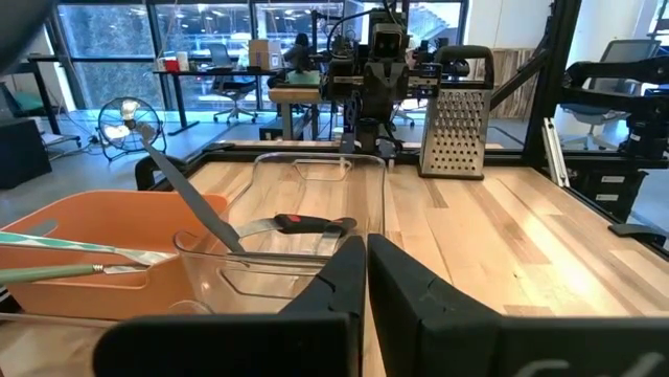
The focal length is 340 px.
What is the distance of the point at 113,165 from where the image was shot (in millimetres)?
3291

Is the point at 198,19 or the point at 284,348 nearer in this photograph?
the point at 284,348

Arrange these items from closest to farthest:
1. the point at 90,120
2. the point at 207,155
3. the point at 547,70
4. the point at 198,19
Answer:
the point at 547,70, the point at 207,155, the point at 90,120, the point at 198,19

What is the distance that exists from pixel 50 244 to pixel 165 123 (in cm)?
473.8

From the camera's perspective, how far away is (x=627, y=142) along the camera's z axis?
0.744 meters

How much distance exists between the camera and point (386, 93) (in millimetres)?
554

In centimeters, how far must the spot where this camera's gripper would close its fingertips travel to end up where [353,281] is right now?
3.8

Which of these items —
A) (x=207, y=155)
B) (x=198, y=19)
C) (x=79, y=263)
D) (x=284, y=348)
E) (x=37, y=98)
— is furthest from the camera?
(x=198, y=19)

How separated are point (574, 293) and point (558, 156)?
1.297 ft

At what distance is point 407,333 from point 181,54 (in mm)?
4606

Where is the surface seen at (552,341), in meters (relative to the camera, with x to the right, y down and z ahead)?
(0.023, 0.016, 0.036)

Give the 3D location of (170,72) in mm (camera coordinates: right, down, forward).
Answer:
(-1915, -1371, 3880)

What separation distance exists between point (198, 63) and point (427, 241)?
4394mm

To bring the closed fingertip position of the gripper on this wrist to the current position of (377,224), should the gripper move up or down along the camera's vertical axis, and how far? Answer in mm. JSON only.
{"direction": "down", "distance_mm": 30}

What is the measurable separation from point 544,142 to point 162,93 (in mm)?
4971

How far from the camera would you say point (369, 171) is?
2.335ft

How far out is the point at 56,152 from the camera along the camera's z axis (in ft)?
11.376

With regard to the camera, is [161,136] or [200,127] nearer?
[161,136]

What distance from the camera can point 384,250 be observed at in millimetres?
90

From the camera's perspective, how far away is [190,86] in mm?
4533

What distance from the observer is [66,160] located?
11.177ft

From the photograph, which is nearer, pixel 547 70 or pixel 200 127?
pixel 547 70

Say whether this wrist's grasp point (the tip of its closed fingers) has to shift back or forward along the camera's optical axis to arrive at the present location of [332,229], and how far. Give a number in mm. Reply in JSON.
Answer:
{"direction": "forward", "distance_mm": 261}

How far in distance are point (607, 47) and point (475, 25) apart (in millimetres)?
1433

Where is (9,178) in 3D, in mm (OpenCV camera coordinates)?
(-2689, -108, 2756)

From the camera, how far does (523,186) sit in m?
0.632

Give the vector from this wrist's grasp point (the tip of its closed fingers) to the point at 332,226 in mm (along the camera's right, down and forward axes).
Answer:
(-14, 20, 269)
